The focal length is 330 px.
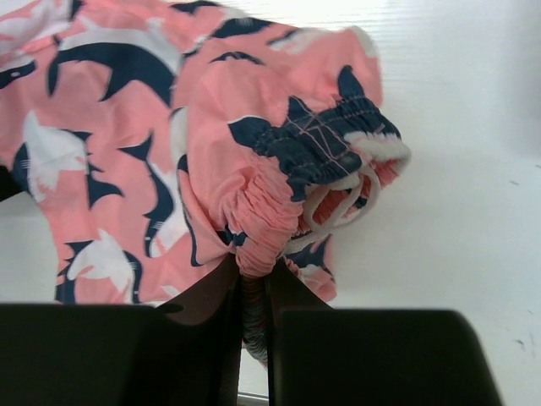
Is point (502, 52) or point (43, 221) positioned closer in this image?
point (502, 52)

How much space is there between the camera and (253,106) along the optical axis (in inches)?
5.14

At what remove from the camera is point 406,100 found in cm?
28.0

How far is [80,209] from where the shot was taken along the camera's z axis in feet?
1.231

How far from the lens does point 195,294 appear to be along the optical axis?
0.085 metres

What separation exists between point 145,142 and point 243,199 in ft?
0.844

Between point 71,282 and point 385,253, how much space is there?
1.193 ft

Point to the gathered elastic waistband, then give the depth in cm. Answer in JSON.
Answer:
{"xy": [316, 145], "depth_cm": 11.4}

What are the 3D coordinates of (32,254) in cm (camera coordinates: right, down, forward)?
(-30.4, 5.9, 41.7)

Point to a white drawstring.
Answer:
(342, 207)

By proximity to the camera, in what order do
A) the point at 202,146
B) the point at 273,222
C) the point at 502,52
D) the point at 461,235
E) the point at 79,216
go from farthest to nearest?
the point at 79,216, the point at 461,235, the point at 502,52, the point at 202,146, the point at 273,222

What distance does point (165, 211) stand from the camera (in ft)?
1.134

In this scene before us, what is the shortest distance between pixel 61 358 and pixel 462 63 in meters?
0.319

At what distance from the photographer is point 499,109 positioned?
0.887 ft

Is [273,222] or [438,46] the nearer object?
[273,222]

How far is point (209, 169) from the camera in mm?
130

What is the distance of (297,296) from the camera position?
0.084 meters

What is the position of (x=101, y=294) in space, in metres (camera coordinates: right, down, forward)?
(-0.202, 0.103, 0.392)

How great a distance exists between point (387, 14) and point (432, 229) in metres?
0.193
